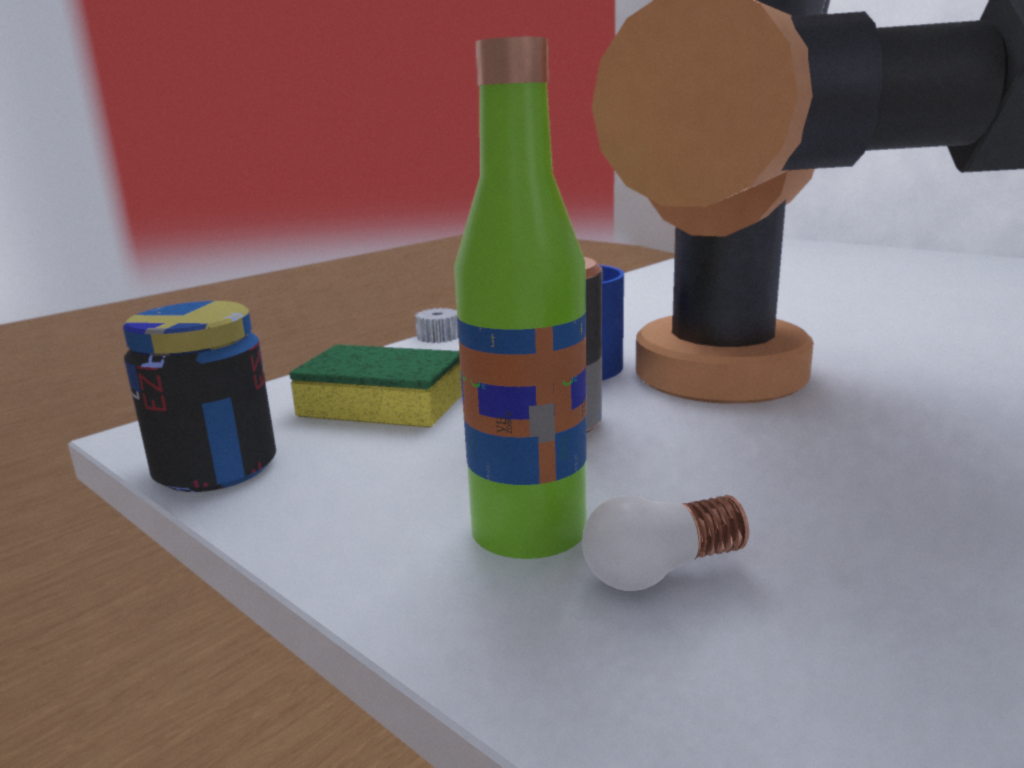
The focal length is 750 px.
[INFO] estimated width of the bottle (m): 0.06
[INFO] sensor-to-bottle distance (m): 0.32
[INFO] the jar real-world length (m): 0.11
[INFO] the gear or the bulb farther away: gear
